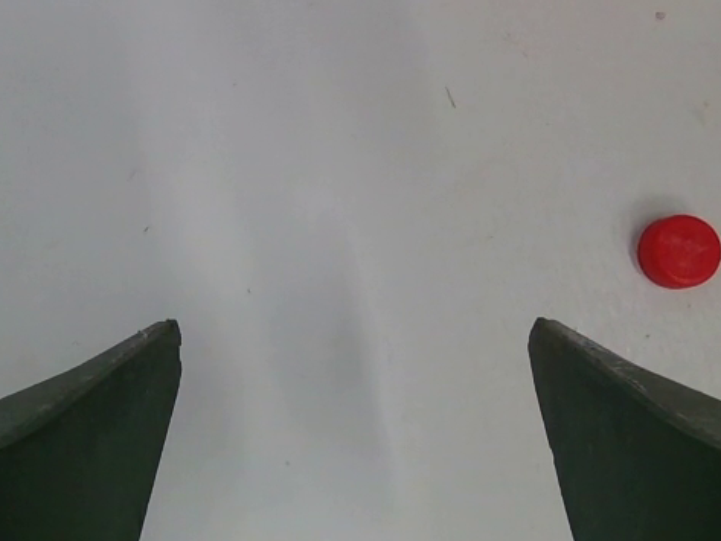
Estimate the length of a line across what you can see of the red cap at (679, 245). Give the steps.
True size ≈ 3.1 cm
Opposite edges: (679, 215), (679, 288)
Size in the image = 288 - 215 = 73 px
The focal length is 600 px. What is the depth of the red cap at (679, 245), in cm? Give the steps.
Depth = focal length * true size / size in the image = 600 * 3.1 / 73 = 25.5 cm
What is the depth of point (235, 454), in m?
0.258
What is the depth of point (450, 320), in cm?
26.0
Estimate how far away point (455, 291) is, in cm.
26.2
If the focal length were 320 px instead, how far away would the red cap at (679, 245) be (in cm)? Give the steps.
Depth = focal length * true size / size in the image = 320 * 3.1 / 73 = 13.6 cm
